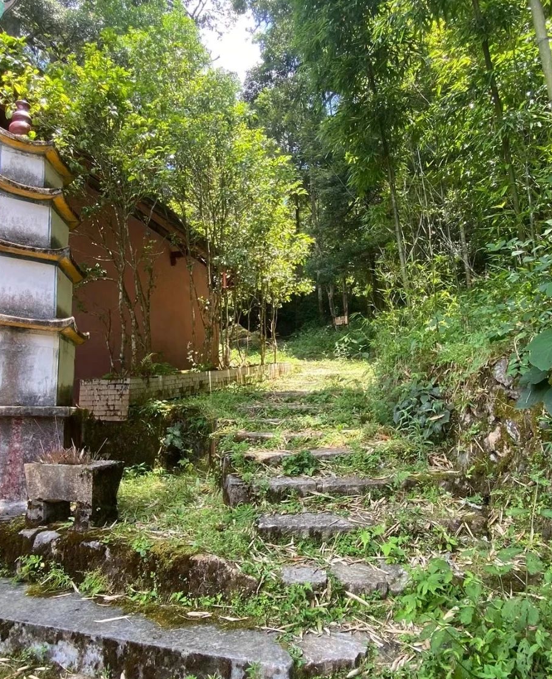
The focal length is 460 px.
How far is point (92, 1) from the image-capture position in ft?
38.0

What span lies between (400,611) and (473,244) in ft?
12.2

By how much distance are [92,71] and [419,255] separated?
370cm

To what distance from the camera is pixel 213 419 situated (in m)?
4.06

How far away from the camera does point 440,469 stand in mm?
2688

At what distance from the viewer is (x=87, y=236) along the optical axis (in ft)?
18.2

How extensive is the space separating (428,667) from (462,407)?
58.1 inches

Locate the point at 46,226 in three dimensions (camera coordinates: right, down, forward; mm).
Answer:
(-1656, -817, 3273)

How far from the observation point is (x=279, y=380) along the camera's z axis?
6.65 m

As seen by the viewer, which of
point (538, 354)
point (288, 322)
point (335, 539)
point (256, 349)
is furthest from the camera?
point (288, 322)

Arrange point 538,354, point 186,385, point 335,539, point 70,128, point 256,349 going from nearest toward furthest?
point 538,354, point 335,539, point 70,128, point 186,385, point 256,349

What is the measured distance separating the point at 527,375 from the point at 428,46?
12.9 feet

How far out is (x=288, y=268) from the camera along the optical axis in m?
7.49

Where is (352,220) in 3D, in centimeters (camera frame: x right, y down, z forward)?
(187, -295, 1136)

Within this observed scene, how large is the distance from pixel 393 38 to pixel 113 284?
169 inches

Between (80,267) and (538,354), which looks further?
(80,267)

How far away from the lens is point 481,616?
1.63 metres

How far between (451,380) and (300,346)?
9916 mm

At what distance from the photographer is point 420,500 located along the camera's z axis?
8.00 ft

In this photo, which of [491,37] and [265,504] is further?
[491,37]

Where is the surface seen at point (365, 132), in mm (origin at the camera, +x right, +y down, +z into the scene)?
(807, -1891, 4162)

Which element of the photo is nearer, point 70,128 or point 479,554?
point 479,554

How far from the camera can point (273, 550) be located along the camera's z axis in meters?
2.19
